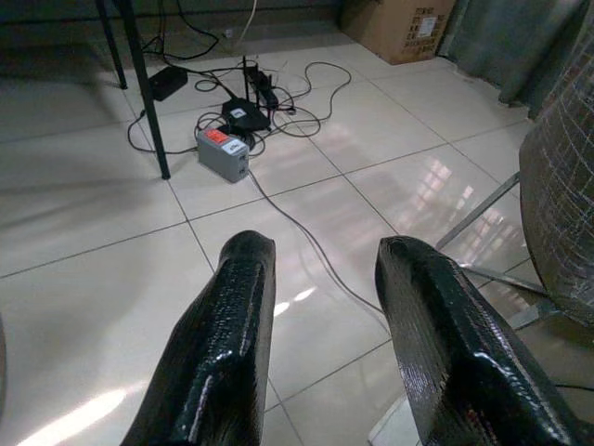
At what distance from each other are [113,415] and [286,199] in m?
0.676

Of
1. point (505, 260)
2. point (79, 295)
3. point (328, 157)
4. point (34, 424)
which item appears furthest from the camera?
point (328, 157)

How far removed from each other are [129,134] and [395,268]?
4.363 feet

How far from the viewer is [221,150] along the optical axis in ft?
3.610

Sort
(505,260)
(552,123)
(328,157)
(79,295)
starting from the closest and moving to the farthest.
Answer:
(552,123) < (79,295) < (505,260) < (328,157)

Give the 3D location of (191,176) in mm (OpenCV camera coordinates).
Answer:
(-317, -132, 1152)

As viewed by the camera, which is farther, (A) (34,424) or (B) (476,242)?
(B) (476,242)

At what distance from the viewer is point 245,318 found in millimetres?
62

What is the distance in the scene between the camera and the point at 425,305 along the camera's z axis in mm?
69

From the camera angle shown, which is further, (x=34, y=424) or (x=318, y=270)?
(x=318, y=270)

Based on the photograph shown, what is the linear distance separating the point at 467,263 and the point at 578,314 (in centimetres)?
50.0

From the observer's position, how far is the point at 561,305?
21.74 inches

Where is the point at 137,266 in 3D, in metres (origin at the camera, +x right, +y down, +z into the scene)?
(-0.382, 0.113, 0.916)

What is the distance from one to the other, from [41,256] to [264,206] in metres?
0.566

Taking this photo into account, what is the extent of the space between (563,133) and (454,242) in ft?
1.994

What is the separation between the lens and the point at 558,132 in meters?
0.532

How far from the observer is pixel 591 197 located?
47.0 centimetres

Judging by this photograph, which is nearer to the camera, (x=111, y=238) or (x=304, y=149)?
(x=111, y=238)

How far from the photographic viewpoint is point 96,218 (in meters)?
0.997

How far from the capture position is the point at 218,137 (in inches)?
44.41

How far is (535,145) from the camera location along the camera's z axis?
2.046 feet

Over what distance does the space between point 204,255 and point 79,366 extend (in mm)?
350

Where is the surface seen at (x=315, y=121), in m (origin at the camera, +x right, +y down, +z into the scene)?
(0.073, -0.370, 1.424)
